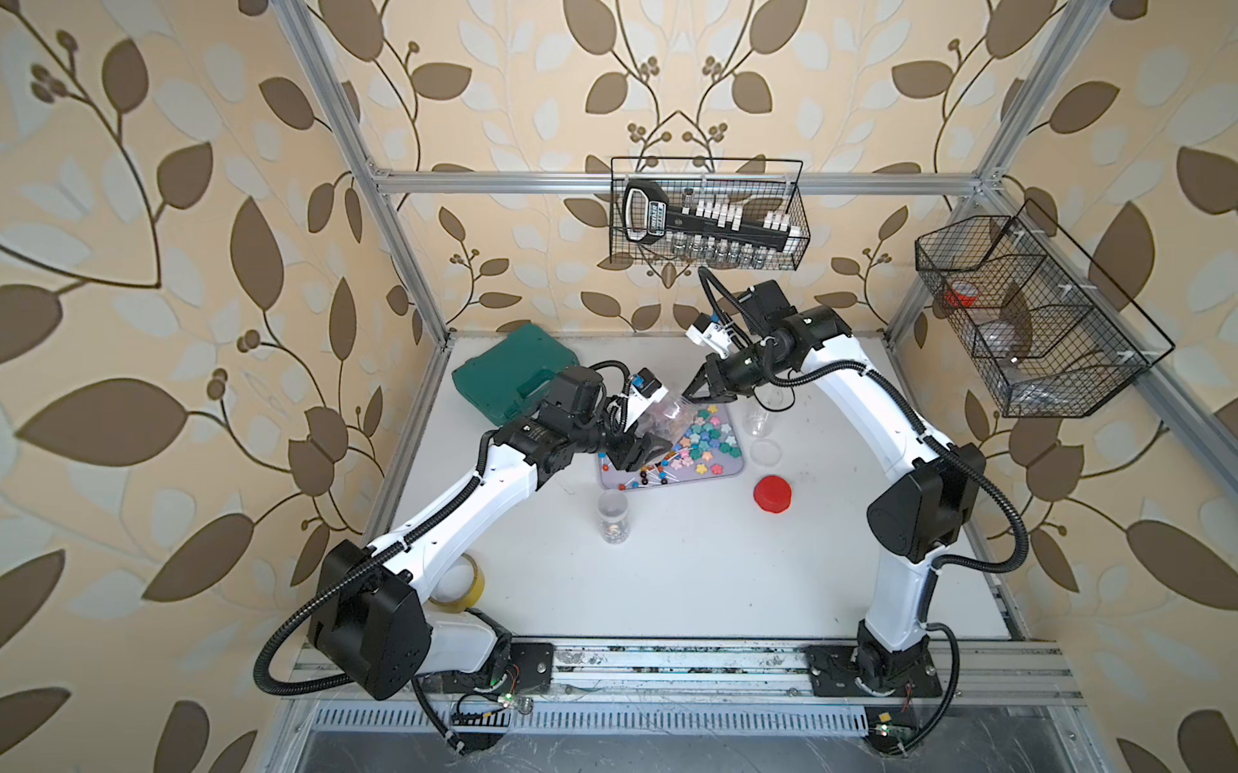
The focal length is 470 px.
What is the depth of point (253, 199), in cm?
67.6
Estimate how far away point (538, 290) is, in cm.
115.8
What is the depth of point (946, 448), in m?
0.501
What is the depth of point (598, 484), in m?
0.959
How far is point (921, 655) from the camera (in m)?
0.662
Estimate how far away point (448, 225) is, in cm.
102.5
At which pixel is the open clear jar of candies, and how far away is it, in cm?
(613, 507), 84.6 cm
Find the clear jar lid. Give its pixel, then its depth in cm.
(766, 453), 101.2 cm
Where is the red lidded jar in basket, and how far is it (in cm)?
(964, 295), 82.5 cm
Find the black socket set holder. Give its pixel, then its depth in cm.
(717, 231), 84.9 cm
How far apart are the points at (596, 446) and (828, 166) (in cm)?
71.0
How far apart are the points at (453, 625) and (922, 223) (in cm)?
113.6
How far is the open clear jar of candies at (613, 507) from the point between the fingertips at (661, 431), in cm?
17.7
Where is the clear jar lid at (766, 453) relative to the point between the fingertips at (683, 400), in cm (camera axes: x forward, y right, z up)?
22.2, 20.0, -12.1
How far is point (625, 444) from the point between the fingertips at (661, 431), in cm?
10.5
